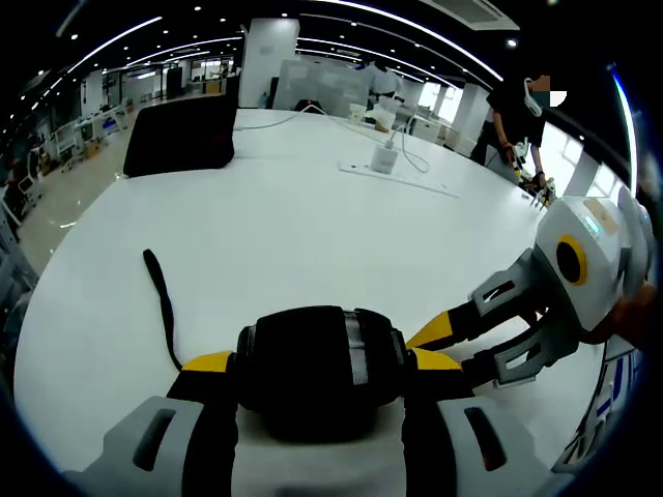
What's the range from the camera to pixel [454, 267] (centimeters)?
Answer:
Approx. 26.4 cm.
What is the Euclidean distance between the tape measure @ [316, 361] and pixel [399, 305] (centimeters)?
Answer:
Approx. 15.3 cm.
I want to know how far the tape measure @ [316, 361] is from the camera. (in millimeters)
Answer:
Approx. 74 mm.
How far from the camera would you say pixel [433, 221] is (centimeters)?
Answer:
Approx. 34.2 cm.
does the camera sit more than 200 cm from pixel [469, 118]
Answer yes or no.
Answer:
Yes.
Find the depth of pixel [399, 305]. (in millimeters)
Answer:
Approx. 206 mm.
